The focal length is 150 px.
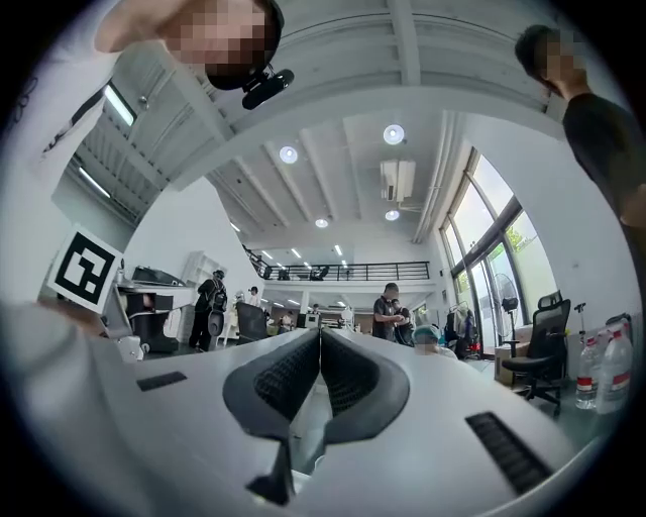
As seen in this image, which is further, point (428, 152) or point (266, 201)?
point (266, 201)

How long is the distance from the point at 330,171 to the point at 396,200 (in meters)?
2.45

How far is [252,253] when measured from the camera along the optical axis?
730.5 centimetres

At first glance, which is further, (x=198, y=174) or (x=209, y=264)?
(x=209, y=264)

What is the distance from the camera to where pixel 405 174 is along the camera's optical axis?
381.3cm

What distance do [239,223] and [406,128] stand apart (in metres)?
7.95

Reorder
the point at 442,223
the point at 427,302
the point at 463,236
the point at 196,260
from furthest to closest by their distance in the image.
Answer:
the point at 427,302 > the point at 442,223 > the point at 463,236 > the point at 196,260

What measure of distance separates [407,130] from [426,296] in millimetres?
5698

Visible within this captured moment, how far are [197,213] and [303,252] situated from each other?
184.14 inches

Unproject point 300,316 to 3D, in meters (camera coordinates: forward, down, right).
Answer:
(4.289, 1.804, -0.714)

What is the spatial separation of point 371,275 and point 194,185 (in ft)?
19.85

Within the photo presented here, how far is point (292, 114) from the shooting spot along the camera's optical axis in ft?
3.23

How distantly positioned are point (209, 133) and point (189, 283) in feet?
8.83

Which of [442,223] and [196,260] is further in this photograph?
[442,223]

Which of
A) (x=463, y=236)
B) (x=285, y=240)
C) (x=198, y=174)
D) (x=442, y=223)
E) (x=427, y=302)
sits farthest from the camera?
(x=285, y=240)

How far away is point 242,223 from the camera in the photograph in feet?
23.93

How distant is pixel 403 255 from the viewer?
5523 mm

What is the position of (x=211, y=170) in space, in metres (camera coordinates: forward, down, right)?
(1.477, -1.050, -1.390)

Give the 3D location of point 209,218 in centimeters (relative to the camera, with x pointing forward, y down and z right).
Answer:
(306.0, -87.3, -272.2)

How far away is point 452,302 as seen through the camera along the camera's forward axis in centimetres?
364.4

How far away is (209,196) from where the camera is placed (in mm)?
3046

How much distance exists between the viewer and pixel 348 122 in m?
3.32

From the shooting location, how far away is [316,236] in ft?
21.96
